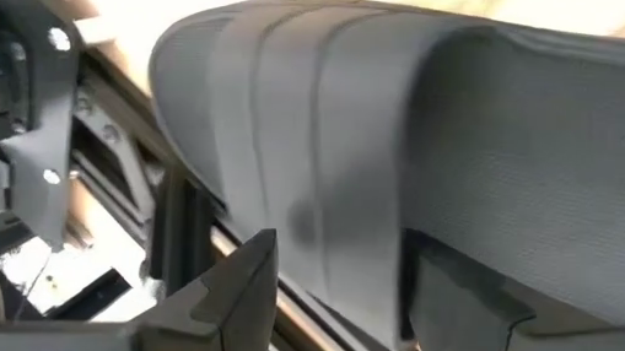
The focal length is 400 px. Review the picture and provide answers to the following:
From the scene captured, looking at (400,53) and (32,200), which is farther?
(32,200)

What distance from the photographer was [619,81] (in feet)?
0.307

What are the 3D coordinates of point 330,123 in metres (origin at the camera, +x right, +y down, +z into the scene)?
(0.004, -0.012, 0.091)

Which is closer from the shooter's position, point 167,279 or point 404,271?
point 404,271

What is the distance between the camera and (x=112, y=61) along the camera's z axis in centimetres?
20.7

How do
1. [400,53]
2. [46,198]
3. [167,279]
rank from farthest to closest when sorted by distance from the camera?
[46,198]
[167,279]
[400,53]

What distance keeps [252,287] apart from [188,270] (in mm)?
96

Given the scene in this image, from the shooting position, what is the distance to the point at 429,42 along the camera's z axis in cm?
7.6

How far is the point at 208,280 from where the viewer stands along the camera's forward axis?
72 mm

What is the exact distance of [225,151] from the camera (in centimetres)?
12.8

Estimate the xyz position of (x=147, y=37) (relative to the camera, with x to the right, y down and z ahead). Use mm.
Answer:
(-79, -66, 187)

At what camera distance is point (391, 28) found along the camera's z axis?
3.22 inches

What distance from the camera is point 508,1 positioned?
11.0 cm

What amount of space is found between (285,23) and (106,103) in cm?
13.2

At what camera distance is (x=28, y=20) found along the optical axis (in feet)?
0.609

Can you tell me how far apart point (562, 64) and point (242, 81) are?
0.082 metres

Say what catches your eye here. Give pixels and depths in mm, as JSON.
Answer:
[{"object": "strap", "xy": [313, 138], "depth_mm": 96}]

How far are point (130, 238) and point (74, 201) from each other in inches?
2.19
